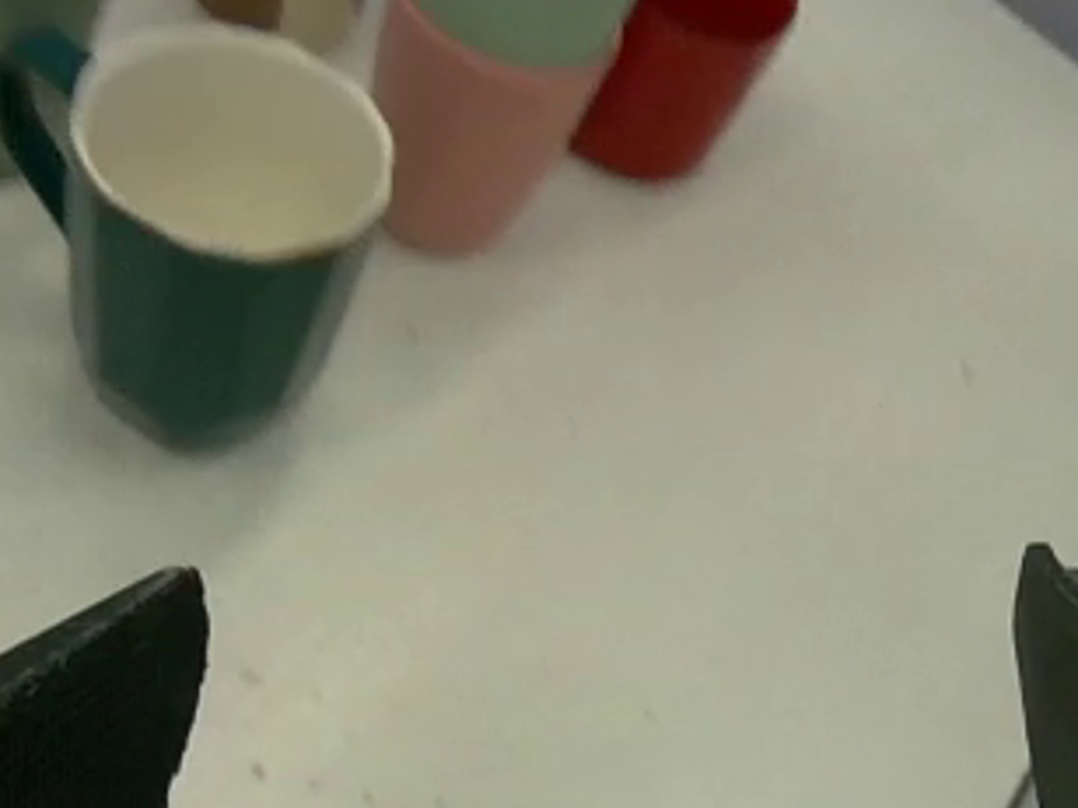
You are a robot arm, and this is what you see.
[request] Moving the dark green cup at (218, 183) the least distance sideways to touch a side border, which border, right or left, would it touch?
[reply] Left
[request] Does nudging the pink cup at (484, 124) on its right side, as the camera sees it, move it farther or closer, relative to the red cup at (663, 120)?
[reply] Farther
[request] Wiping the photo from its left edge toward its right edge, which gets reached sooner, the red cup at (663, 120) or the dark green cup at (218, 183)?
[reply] The dark green cup
